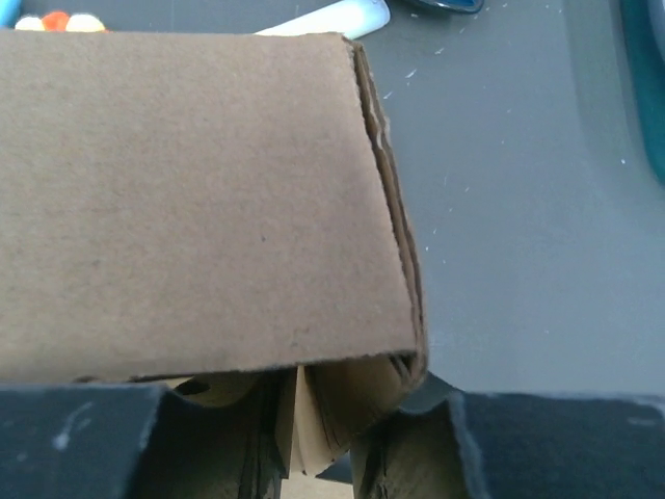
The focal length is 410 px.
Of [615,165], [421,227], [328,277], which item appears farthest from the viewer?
[615,165]

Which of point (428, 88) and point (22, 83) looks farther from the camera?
point (428, 88)

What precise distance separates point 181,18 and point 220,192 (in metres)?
0.23

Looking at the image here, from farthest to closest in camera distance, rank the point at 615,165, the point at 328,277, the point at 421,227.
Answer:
the point at 615,165 > the point at 421,227 > the point at 328,277

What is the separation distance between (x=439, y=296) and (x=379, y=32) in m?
0.17

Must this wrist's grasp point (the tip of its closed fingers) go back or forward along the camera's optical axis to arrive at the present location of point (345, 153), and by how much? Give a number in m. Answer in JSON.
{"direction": "back", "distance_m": 0.081}

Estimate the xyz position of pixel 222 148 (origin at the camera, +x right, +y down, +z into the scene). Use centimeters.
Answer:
(-1.8, -1.7, 6.6)

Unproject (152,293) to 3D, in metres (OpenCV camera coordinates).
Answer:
(-0.026, 0.006, 0.057)

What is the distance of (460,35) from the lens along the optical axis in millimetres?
269

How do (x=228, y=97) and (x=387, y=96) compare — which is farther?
(x=387, y=96)

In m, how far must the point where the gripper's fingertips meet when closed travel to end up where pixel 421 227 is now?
0.12

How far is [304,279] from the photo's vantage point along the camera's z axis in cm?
6.0

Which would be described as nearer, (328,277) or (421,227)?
(328,277)

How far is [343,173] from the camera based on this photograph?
0.220ft

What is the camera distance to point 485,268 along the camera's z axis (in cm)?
24.9

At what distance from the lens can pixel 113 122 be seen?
65 millimetres

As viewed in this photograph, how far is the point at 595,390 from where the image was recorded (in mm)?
249

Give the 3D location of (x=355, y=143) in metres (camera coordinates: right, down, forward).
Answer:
(0.004, -0.019, 0.069)

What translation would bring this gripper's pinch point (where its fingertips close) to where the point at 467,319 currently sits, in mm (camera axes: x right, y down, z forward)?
(84, 20, 93)

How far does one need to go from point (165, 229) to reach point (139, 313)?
0.042 ft

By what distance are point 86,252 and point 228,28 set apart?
233 mm

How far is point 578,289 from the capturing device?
0.26 meters

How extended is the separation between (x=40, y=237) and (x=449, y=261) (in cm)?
21.9

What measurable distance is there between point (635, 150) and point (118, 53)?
324mm

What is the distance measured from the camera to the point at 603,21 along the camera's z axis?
11.37 inches

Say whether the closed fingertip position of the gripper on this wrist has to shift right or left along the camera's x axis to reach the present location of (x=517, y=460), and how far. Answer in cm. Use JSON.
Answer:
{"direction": "right", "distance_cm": 1.8}

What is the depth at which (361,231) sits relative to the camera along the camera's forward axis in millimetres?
64
